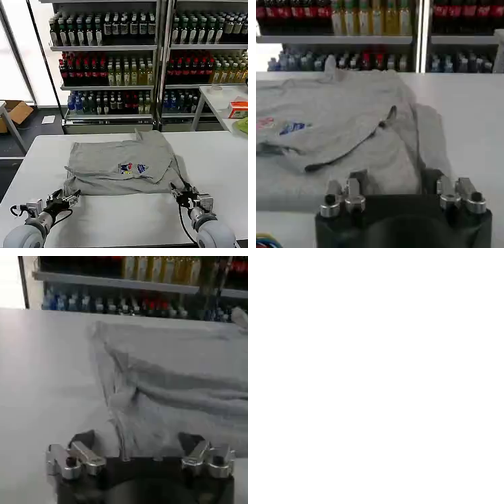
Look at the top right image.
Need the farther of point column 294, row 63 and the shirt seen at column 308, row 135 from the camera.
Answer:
point column 294, row 63
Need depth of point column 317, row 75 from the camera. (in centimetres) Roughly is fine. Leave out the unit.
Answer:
55
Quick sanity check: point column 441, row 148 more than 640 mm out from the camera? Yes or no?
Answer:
No.
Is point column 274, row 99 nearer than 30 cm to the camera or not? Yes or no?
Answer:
No.
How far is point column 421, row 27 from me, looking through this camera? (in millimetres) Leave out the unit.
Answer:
1049
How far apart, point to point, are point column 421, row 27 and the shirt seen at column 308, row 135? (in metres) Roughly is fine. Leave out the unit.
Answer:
0.92
